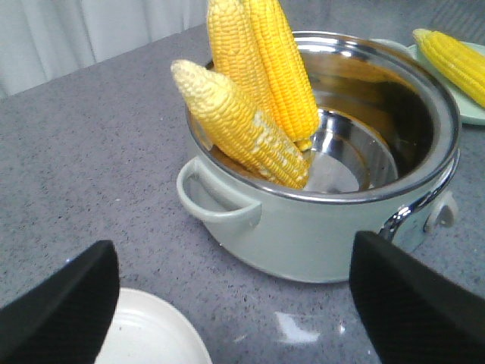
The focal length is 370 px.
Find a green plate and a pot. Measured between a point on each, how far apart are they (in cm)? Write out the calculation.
Green plate: pixel (472, 113), depth ≈ 51.5 cm
Pot: pixel (383, 155), depth ≈ 38.8 cm
Difference across the image ≈ 18.2 cm
Depth difference = 51.5 − 38.8 = 12.7 cm
Straight-line distance = √(difference across the image² + depth difference²) = √(18.2² + 12.7²) = 22.2 cm
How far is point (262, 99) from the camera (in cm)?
35.4
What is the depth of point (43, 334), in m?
0.075
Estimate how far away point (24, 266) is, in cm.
37.6
